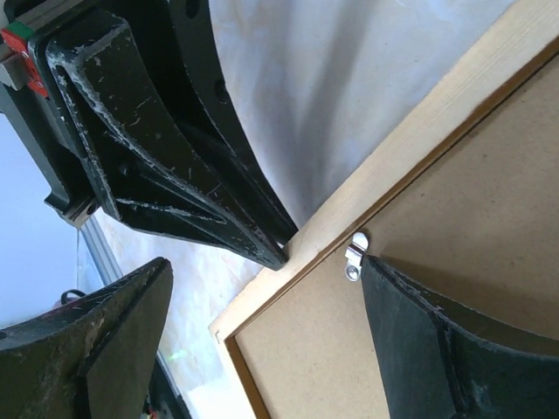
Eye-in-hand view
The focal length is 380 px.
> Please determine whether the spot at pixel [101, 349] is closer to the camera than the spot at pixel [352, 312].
yes
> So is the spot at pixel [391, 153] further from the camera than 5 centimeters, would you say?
yes
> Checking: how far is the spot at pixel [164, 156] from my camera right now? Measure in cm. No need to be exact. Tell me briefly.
Depth: 13 centimeters.
